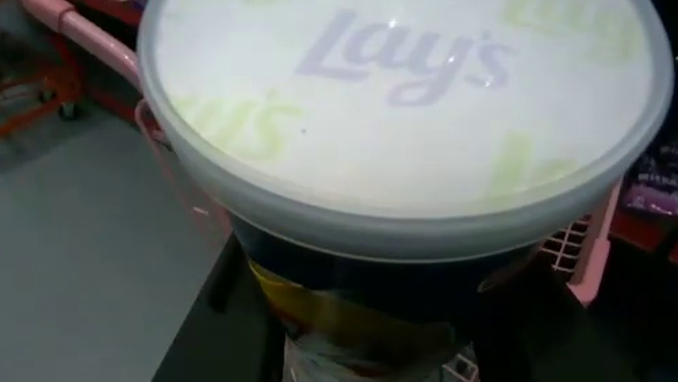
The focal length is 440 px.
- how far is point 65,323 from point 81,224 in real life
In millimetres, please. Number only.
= 346
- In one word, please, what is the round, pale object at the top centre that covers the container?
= Lid
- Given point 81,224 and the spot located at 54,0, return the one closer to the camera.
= spot located at 54,0
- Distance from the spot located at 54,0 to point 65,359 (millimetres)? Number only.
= 976
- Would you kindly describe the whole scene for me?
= A round container with a pale lid fills much of the view, and its lid is printed with repeated brand lettering. Pink bars and mesh can be seen around it, with a smooth floor to the left. The background is dim, with some reddish-orange parts and a wheel at the upper left.
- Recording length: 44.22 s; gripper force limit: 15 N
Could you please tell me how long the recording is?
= The recording is 44.22 s long.
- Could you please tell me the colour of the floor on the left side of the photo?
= Bluish grey
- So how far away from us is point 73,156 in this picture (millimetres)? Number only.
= 1583
